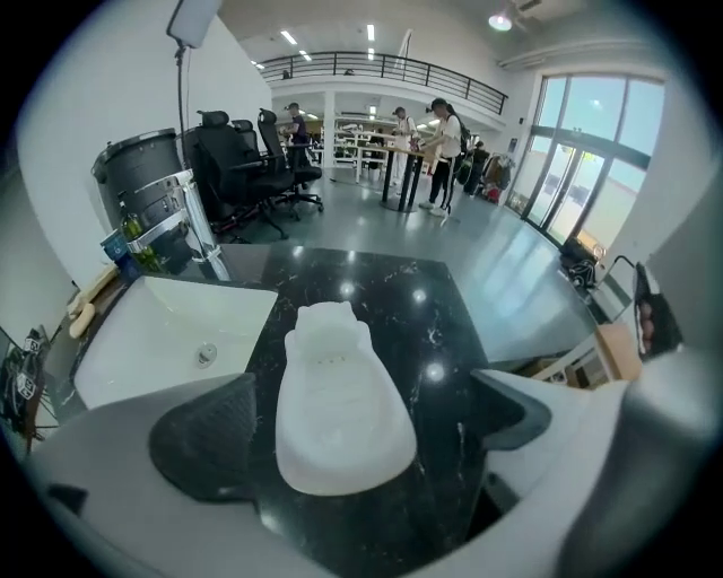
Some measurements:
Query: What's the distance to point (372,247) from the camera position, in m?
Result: around 1.51 m
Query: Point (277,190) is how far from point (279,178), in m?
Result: around 0.25 m
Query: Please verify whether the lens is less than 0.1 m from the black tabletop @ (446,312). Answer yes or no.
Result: no
